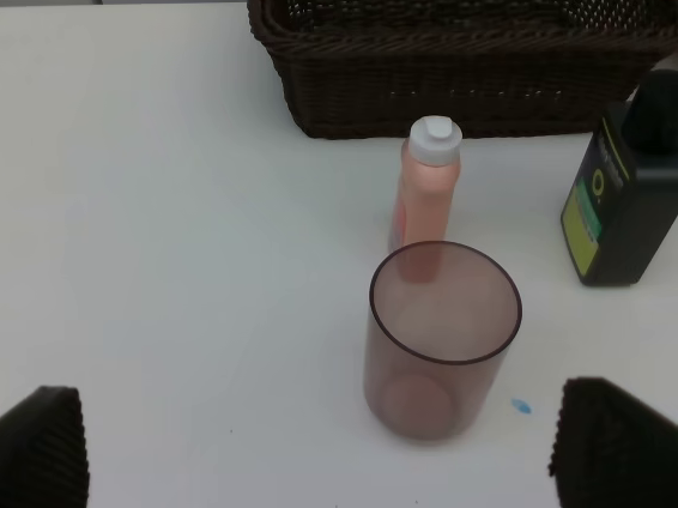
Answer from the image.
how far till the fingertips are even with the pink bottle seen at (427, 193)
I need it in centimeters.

28 centimetres

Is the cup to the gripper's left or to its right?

right

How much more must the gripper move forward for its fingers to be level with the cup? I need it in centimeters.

25 centimetres

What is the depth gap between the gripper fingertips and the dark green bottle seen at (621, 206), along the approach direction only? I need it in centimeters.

27 centimetres

